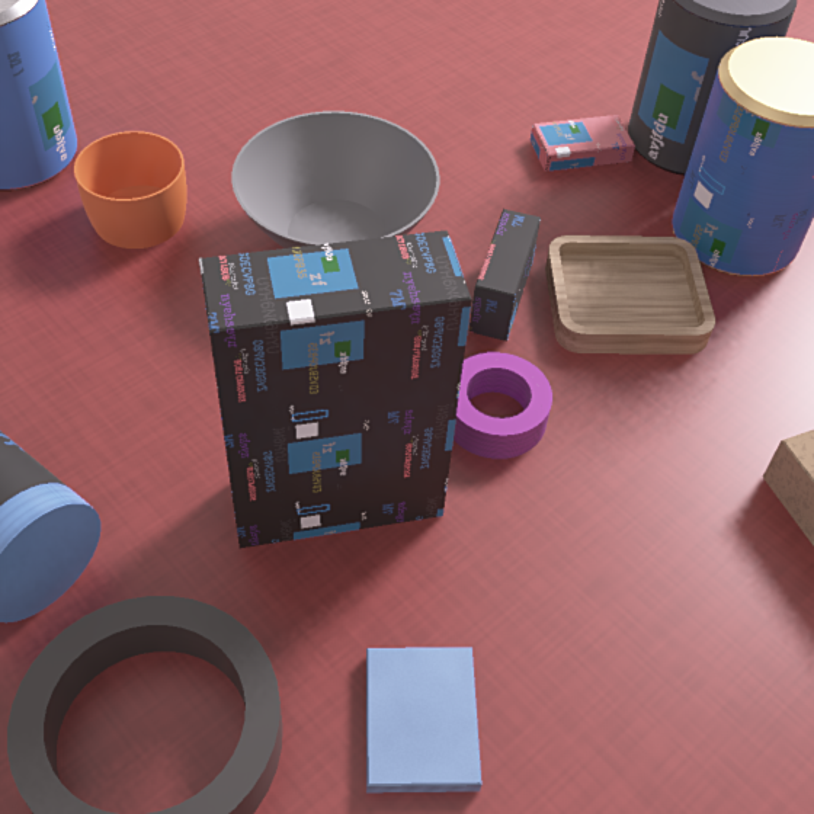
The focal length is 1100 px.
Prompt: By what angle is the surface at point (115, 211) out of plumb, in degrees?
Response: Roughly 1°

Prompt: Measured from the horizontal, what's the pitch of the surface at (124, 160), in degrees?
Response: Roughly 86°

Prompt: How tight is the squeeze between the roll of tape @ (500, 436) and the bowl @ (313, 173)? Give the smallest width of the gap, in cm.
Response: Roughly 7.5 cm

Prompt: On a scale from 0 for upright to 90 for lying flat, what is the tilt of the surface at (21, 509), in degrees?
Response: Roughly 85°

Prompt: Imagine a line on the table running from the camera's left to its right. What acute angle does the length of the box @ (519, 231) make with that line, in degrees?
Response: Roughly 74°

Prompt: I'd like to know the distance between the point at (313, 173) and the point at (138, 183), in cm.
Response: Roughly 10.3 cm

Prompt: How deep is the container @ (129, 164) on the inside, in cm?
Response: Roughly 3.5 cm

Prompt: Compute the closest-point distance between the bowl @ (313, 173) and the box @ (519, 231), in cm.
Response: Roughly 3.6 cm

